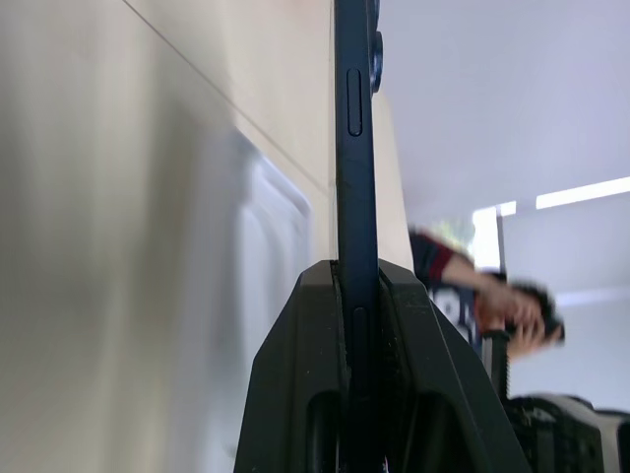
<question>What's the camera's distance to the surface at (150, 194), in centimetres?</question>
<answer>16.2 centimetres</answer>
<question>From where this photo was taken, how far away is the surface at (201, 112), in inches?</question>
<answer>8.2 inches</answer>
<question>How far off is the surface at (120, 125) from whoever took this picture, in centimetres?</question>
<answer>15.6 centimetres</answer>
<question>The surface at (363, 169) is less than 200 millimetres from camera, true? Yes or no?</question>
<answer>yes</answer>
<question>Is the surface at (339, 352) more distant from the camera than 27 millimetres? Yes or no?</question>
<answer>yes</answer>
